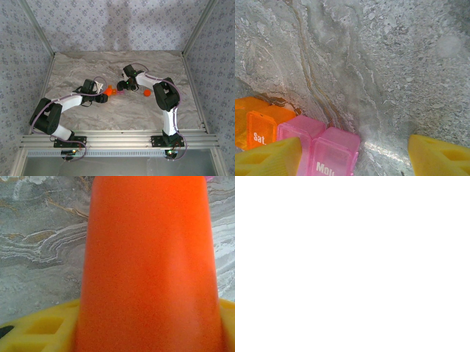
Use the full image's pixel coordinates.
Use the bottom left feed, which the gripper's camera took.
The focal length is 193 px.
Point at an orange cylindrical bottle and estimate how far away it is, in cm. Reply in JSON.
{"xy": [149, 245], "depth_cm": 5.8}
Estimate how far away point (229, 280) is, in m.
0.170
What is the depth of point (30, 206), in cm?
11.2
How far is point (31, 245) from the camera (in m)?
0.110
